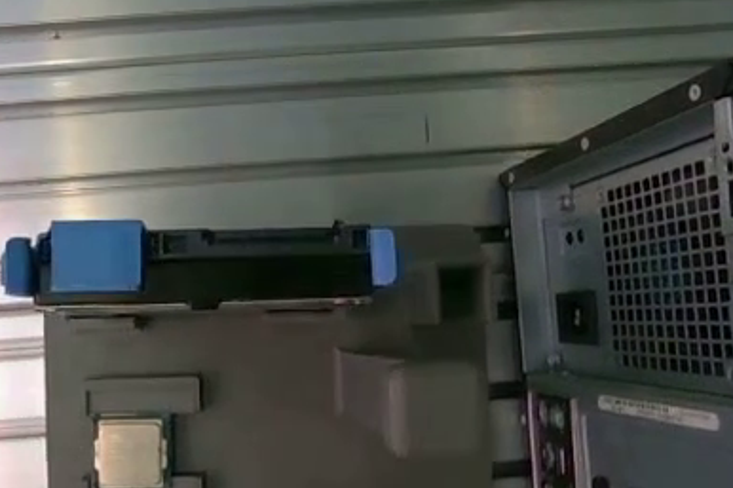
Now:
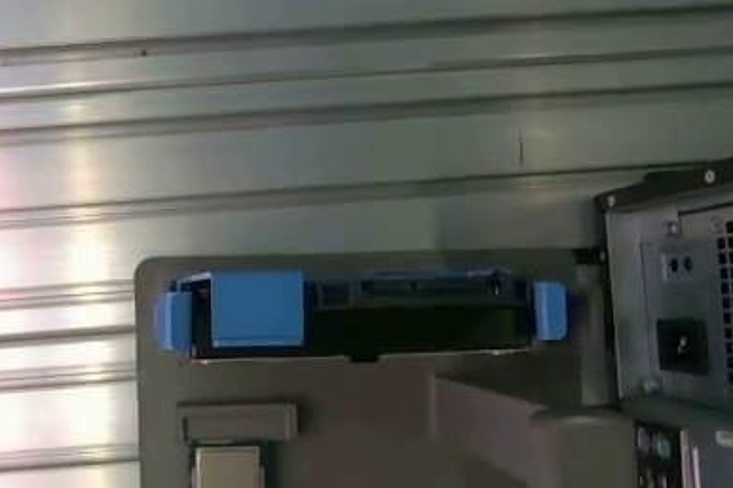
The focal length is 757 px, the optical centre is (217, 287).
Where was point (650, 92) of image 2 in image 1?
[555, 73]
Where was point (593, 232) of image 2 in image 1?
[499, 210]
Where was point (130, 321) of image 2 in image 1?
hidden
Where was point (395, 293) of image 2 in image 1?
[236, 241]
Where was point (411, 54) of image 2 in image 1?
[317, 36]
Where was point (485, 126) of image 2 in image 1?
[390, 106]
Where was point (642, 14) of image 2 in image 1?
out of view
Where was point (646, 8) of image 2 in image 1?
out of view
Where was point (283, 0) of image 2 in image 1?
out of view
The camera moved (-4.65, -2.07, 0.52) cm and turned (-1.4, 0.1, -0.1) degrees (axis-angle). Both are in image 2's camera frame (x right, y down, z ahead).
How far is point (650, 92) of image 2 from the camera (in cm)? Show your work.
Match in image 1: (555, 73)
Lens distortion: small
Corrected for the turn = (555, 73) rotated by (1.4, -0.1, 0.1) degrees = (556, 54)
Disparity in x = 556 − 650 = -94 px
Pixels from centre = 556 − 217 = 339 px
Depth = (focal length × move right − pixels from centre × move ahead) ÷ disparity = (757 × (-4.65) − 339 × 0.52) ÷ (-94) = (-3520.05 − 176.28) ÷ (-94) = -3696.33 ÷ (-94) = 39.3 cm
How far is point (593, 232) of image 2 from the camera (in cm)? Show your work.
Match in image 1: (499, 210)
Lens distortion: small
Corrected for the turn = (499, 210) rotated by (1.4, -0.1, 0.1) degrees = (498, 192)
Disparity in x = 498 − 593 = -95 px
Pixels from centre = 498 − 217 = 281 px
Depth = (focal length × move right − pixels from centre × move ahead) ÷ disparity = (757 × (-4.65) − 281 × 0.52) ÷ (-95) = (-3520.05 − 146.12) ÷ (-95) = -3666.17 ÷ (-95) = 38.6 cm
